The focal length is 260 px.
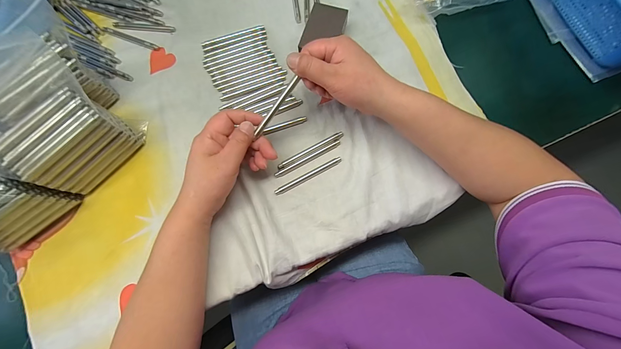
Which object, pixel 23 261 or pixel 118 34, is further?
pixel 118 34

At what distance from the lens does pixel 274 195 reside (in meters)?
0.334

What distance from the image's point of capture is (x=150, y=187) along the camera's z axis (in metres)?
0.338

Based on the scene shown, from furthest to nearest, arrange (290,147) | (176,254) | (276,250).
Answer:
(290,147) → (276,250) → (176,254)

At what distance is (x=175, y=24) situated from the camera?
15.58 inches

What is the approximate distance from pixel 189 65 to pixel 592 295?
18.69 inches

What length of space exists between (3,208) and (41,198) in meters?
0.028

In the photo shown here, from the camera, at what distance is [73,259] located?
0.323 metres

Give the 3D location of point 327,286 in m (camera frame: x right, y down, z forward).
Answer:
(0.028, 0.180, 0.423)

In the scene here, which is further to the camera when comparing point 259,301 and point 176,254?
point 259,301

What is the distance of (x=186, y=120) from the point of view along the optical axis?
357mm

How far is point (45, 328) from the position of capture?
306 mm

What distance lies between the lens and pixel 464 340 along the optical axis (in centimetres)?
20.6

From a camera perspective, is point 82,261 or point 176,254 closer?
point 176,254

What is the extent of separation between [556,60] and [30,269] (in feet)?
2.439

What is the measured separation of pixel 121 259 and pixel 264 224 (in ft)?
0.589

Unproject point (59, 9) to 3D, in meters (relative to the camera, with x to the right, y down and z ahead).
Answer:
(-0.383, -0.252, 0.403)

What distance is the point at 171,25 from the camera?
395 mm

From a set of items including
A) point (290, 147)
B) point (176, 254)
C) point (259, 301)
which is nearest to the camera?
point (176, 254)

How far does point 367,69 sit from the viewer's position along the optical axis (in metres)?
0.266

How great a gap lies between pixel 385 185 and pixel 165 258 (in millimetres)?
260

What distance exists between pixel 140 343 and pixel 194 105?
0.278m

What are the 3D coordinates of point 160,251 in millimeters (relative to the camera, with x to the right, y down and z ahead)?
(-151, 77, 266)
